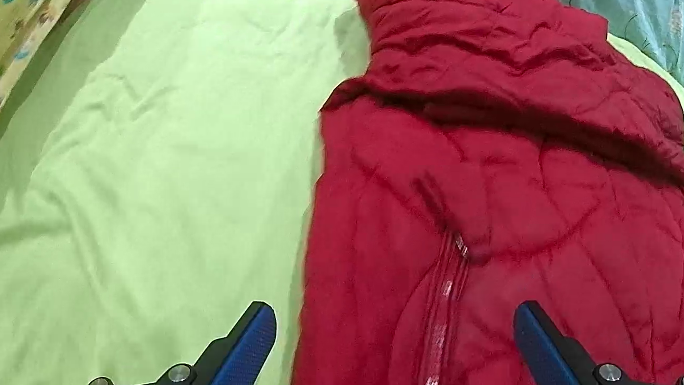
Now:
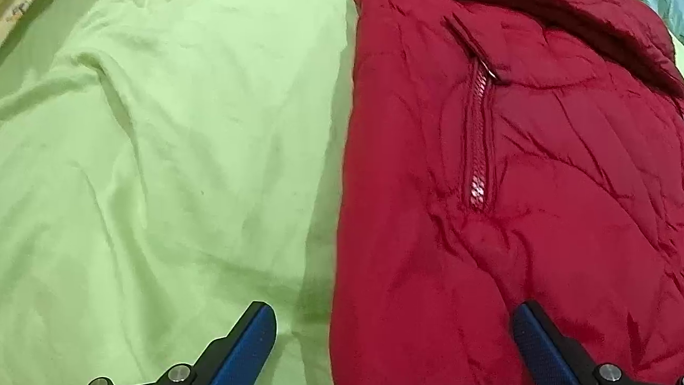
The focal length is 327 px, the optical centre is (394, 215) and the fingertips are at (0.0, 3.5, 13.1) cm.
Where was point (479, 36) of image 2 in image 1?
[455, 203]
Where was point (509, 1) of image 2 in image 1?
[500, 120]
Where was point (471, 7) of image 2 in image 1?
[455, 135]
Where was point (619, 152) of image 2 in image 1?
[607, 314]
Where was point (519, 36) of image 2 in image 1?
[508, 176]
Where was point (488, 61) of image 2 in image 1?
[462, 236]
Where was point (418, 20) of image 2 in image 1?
[386, 183]
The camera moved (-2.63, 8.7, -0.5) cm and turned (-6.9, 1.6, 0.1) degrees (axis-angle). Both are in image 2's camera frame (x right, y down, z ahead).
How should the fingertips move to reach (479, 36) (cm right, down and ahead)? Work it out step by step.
Match in image 1: (455, 203)
Lens distortion: too large to triangulate
Depth by eye ≈ 18.5 cm
Right of the camera ≈ 5.6 cm
Down from the camera ≈ -11.6 cm
Offset = (right, down, depth) - fingertips = (5.6, -11.6, 18.5) - (0.0, 3.5, 13.1) = (5.6, -15.1, 5.4) cm
Between the fingers? no
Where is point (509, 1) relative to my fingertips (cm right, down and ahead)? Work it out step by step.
Match in image 1: (500, 120)
Lens distortion: too large to triangulate
Depth by eye ≈ 22.5 cm
Right of the camera ≈ 9.9 cm
Down from the camera ≈ -18.4 cm
Offset = (right, down, depth) - fingertips = (9.9, -18.4, 22.5) - (0.0, 3.5, 13.1) = (9.9, -21.9, 9.4) cm
Between the fingers? no
